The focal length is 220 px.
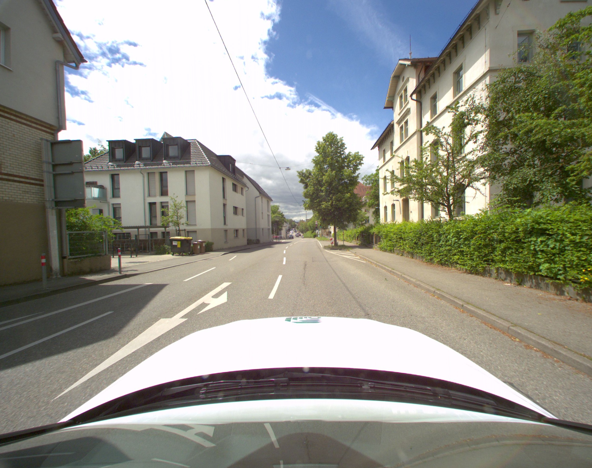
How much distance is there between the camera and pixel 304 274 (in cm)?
834

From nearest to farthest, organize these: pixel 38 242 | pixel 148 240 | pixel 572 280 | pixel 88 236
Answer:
pixel 572 280
pixel 38 242
pixel 88 236
pixel 148 240

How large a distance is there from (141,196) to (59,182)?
1538 centimetres

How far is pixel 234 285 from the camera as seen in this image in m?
6.65

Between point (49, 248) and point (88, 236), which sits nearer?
point (49, 248)

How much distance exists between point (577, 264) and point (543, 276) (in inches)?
32.5

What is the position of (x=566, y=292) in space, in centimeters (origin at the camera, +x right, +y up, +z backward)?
(515, -114, -428)

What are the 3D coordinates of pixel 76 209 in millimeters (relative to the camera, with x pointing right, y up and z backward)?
(-8959, 925, -8890)

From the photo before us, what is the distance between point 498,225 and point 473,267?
1.68m

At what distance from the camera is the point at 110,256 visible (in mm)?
9826

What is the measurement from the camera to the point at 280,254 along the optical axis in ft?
52.2

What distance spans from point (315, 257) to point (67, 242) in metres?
11.3

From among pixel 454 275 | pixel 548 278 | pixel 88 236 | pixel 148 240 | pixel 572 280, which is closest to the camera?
pixel 572 280

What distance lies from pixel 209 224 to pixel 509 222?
20.6m

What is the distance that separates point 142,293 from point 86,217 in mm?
6494

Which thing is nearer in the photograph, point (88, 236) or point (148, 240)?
point (88, 236)

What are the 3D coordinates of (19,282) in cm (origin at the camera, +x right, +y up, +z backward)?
(-849, -149, -670)

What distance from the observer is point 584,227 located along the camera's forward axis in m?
3.90

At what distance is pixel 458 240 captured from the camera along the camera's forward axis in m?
7.35

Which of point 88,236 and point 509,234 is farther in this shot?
point 88,236

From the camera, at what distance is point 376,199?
154 ft

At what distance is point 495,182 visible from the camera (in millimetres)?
6601

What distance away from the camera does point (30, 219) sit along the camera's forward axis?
714cm
